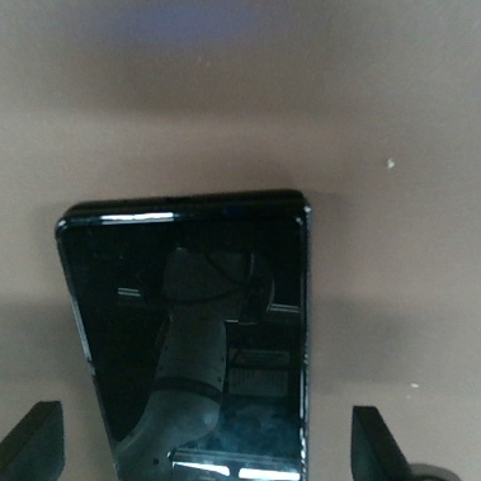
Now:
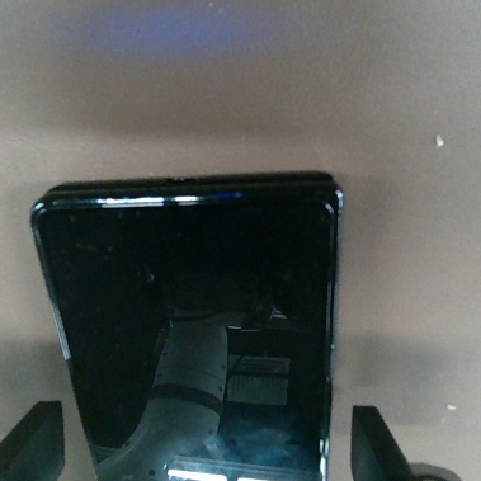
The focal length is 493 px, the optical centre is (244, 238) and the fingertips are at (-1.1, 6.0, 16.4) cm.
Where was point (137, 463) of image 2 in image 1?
[142, 452]
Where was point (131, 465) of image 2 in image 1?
[137, 453]
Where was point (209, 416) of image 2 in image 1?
[209, 407]
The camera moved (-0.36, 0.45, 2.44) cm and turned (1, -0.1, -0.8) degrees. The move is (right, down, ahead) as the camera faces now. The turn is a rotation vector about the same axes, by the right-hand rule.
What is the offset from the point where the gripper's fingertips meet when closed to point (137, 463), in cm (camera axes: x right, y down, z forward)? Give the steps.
Same point in image 1: (142, 452)
Lens distortion: small
Without the rotation = (142, 452) rotated by (-1, 0.1, 0.8) degrees = (139, 461)
Disparity in x = 139 − 137 = 2 px, too small to triangulate
Depth ≈ 14.8 cm
Right of the camera = (x − centre x) × depth / focal length = (137 − 244) × 14.8 / 493 = -3.2 cm
Down from the camera = (y − centre y) × depth / focal length = (463 − 238) × 14.8 / 493 = 6.8 cm
From the fingertips = (right, down, depth) − fingertips = (-3.2, 6.8, 14.8) − (-1.1, 6.0, 16.4) = (-2.1, 0.8, -1.6) cm
Between the fingers? maybe
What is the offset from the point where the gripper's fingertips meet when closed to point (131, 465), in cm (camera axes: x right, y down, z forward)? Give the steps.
Same point in image 1: (137, 453)
Lens distortion: too large to triangulate
Depth ≈ 14.8 cm
Right of the camera = (x − centre x) × depth / focal length = (131 − 244) × 14.8 / 493 = -3.4 cm
Down from the camera = (y − centre y) × depth / focal length = (465 − 238) × 14.8 / 493 = 6.8 cm
From the fingertips = (right, down, depth) − fingertips = (-3.4, 6.8, 14.8) − (-1.1, 6.0, 16.4) = (-2.3, 0.8, -1.6) cm
Between the fingers? maybe
